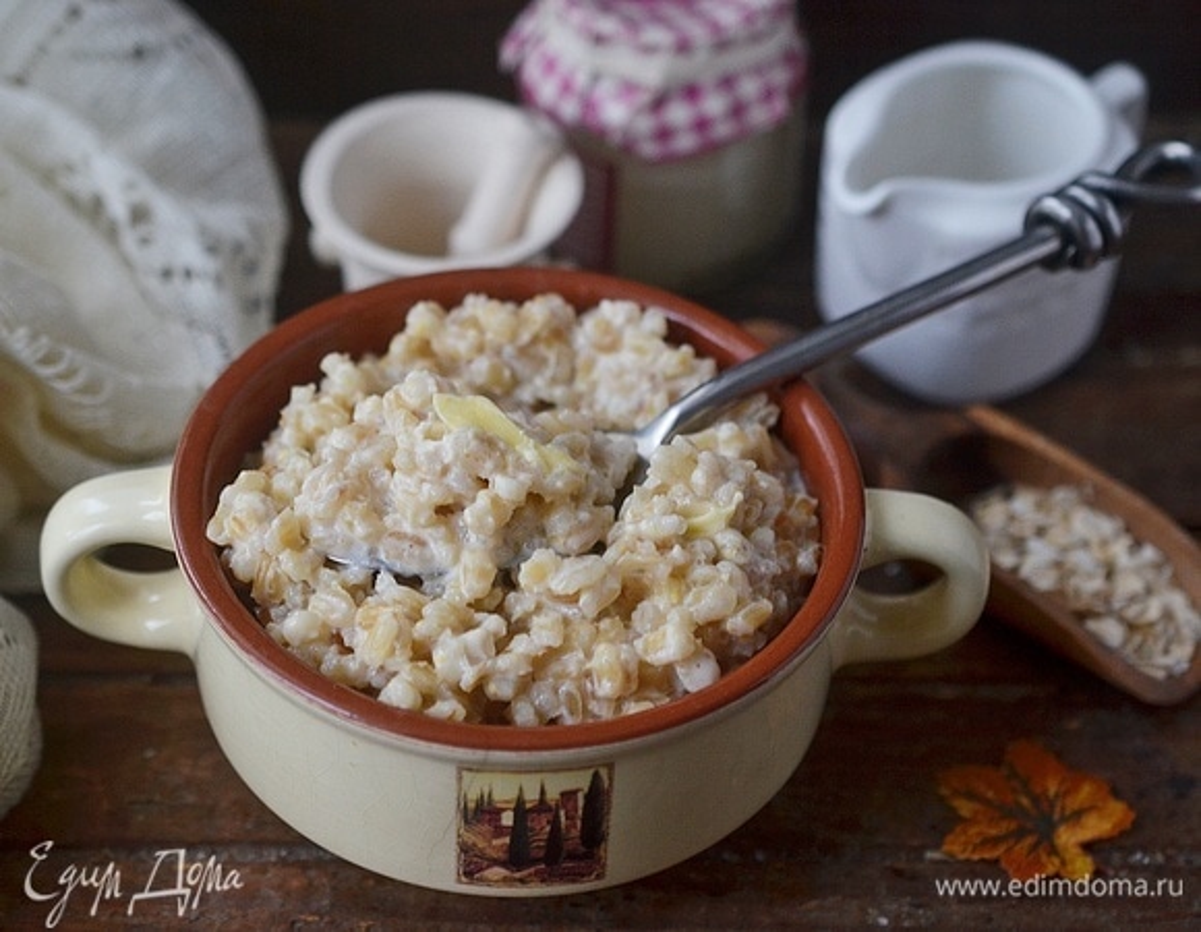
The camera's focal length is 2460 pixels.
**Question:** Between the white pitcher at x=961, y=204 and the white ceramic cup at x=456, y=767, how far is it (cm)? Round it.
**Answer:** 21 cm

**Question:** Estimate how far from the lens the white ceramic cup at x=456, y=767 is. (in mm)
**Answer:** 431 mm

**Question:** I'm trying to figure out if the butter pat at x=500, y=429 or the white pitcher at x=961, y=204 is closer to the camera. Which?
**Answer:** the butter pat

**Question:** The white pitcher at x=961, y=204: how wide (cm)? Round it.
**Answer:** 9 cm

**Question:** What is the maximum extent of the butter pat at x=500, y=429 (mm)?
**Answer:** 30 mm

